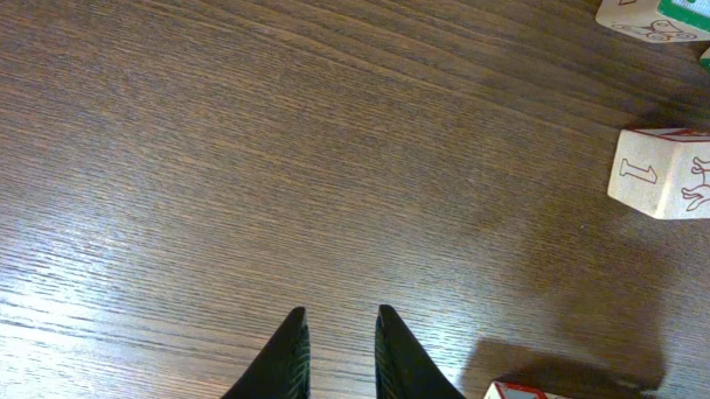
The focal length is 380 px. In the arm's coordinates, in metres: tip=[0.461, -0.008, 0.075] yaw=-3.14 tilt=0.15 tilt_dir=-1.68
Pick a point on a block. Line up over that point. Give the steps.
Block: pixel (665, 169)
Spot straight below the gripper: (340, 212)
Offset right in the picture ~ 0.121 m
Offset up in the picture ~ 0.028 m
Picture right, in the arm's axes = (cos(yaw), sin(yaw)) = (cos(-3.14), sin(-3.14)) = (-1.000, -0.002)
Picture up, in the arm's axes = (-sin(yaw), cos(yaw)) = (0.002, -1.000)
Move = offset right * picture right + offset up * picture up = 0.121 * (-1.000, -0.002) + 0.028 * (0.002, -1.000) = (-0.121, -0.028) m
New position = tip + move = (0.461, -0.008) + (-0.121, -0.028) = (0.340, -0.036) m
Length of the move = sqrt((-0.121)**2 + (-0.028)**2) = 0.124 m
Lined up already (within 0.02 m)? 0.124 >= 0.02, so no
